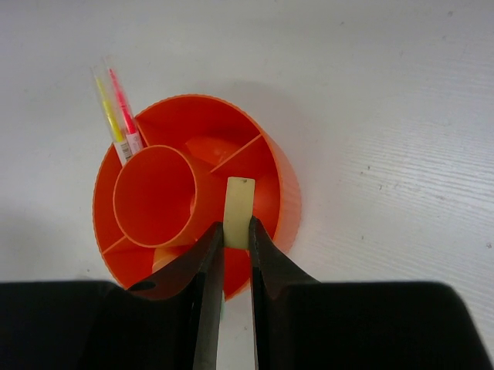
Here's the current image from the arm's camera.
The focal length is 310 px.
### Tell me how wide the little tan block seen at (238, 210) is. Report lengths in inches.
0.5 inches

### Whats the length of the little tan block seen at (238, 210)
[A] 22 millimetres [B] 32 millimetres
B

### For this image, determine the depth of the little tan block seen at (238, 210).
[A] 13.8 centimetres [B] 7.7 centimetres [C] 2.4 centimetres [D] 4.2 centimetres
A

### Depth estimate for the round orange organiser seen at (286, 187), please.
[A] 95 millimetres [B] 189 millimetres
B

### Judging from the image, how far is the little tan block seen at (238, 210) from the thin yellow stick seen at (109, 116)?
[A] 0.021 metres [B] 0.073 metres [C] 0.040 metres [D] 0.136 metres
D

